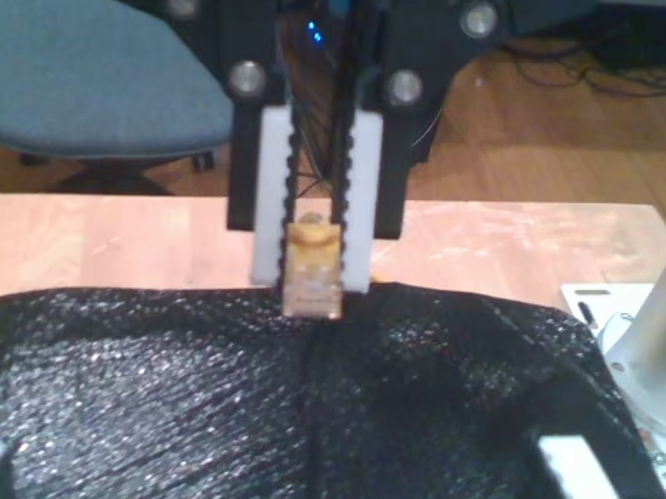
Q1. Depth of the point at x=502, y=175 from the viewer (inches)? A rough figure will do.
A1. I'd estimate 87 in.

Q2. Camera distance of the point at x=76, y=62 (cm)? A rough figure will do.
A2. Somewhere near 133 cm.

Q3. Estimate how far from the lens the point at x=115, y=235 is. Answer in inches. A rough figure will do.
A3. Around 27 in.

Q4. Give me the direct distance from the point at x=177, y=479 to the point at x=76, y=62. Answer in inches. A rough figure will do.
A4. Around 40 in.

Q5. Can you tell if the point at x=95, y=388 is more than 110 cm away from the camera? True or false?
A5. false

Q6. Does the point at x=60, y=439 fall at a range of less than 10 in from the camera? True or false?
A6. false

